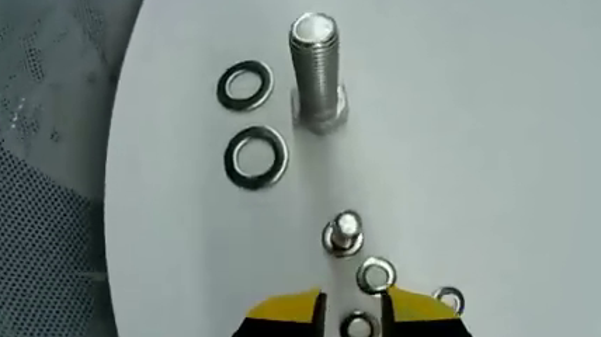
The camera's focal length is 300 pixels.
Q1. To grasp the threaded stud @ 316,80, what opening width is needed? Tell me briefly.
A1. Approximately 19 mm.

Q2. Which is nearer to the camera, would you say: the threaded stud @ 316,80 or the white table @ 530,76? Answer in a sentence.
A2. I'd say the threaded stud.

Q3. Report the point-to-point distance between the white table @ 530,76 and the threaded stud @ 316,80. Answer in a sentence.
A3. I'd say 167 mm.

